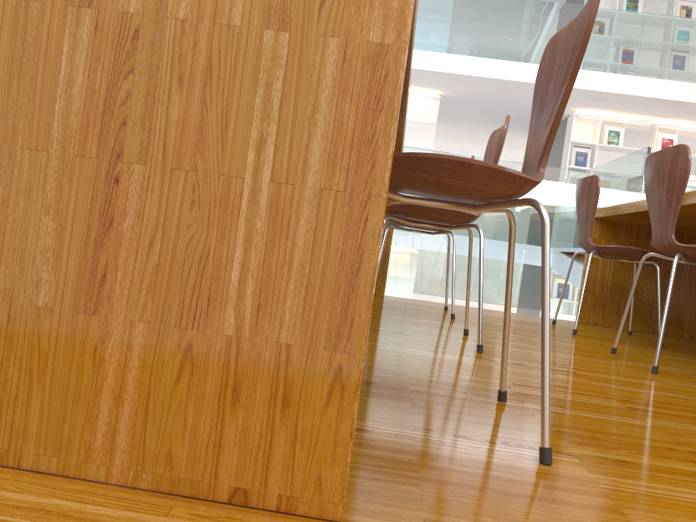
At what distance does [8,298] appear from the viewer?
72 centimetres

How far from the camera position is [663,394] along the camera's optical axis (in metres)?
1.82

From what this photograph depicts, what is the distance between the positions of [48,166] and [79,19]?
0.15 m

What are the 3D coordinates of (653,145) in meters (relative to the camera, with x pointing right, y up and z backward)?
(3.97, 1.50, -9.65)

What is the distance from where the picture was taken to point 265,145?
2.30 ft

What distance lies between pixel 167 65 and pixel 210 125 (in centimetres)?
7

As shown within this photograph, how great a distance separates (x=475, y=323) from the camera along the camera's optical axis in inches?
120

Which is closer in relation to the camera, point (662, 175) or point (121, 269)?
point (121, 269)

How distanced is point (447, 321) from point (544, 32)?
659 centimetres

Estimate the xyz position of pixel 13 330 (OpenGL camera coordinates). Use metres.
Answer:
(-0.33, -0.07, -0.72)

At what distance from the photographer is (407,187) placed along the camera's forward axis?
1.16m

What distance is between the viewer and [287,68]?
70 centimetres

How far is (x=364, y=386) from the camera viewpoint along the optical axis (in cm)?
139

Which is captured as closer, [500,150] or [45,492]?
[45,492]

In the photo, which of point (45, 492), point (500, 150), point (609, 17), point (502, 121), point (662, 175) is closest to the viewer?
point (45, 492)

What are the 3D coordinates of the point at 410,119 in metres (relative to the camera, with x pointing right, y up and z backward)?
(0.82, 1.87, -9.77)

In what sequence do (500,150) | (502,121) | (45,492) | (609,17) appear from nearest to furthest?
1. (45,492)
2. (500,150)
3. (609,17)
4. (502,121)

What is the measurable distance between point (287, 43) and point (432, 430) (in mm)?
653

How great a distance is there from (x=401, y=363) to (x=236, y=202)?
1086 millimetres

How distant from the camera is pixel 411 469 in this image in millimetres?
909

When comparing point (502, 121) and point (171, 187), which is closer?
point (171, 187)

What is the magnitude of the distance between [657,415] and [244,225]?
1.15 metres

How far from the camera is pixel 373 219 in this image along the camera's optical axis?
0.70m
